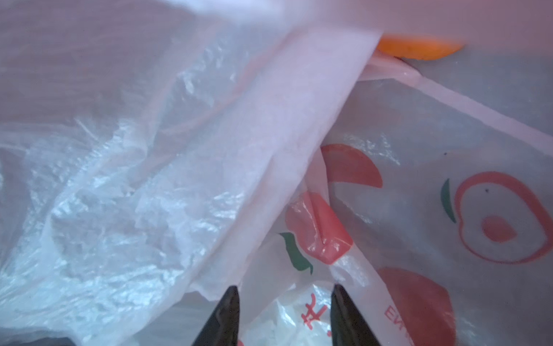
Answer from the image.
In this photo, does point (460, 234) lie less than 7 cm from the point the shot was taken from? Return JSON. -> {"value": false}
What's the z-distance of point (531, 309) from the camera? Measure in cm. No need to be exact. Return JSON. -> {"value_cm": 13}
What is the depth value of point (448, 103)? Measure in cm. No need to be exact. Return JSON. -> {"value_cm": 16}
what depth is point (440, 239) at
Measure in cm. No need to be exact. Return JSON. -> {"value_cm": 15}
What's the camera's distance to point (296, 345)? Measure in cm. No need to be exact. Return JSON. -> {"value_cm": 16}
How far does point (465, 343) lie from the point of view of this shot? Measure in cm. No need to be exact. Return JSON. -> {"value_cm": 14}
Point (300, 328) — depth? Measure in cm. No need to be exact. Return JSON. -> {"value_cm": 16}
Measure the straight-line distance from point (531, 309) to point (465, 343). Measure in cm. No need to be exact. Return JSON. -> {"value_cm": 4}
